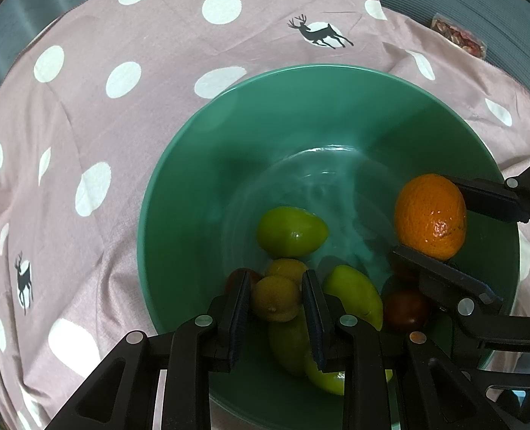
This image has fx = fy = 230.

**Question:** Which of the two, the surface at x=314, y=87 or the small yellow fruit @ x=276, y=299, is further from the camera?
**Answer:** the surface at x=314, y=87

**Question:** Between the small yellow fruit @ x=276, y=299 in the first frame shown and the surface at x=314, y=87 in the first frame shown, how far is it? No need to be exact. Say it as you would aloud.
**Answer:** five inches

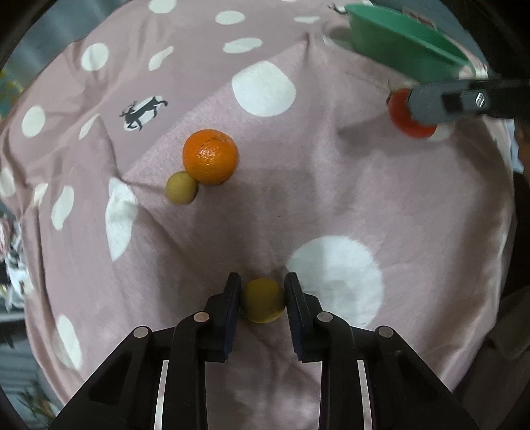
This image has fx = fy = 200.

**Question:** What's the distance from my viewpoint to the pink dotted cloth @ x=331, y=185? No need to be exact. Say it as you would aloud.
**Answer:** six inches

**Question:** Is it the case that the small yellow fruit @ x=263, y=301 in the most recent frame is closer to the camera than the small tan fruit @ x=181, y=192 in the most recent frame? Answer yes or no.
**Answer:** yes

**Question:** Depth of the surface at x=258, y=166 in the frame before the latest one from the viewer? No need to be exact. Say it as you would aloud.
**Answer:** seven inches

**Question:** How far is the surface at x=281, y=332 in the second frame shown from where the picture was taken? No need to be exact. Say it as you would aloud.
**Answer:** five inches

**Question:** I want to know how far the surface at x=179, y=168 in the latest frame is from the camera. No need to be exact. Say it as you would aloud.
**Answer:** six inches

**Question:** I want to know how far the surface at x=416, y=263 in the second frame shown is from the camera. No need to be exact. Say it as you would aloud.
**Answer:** five inches

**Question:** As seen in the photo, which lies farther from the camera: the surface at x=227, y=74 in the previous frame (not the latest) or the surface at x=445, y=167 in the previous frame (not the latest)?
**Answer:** the surface at x=227, y=74 in the previous frame (not the latest)

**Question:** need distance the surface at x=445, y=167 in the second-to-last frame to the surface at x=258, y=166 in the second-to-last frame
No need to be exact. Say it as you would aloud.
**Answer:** six inches

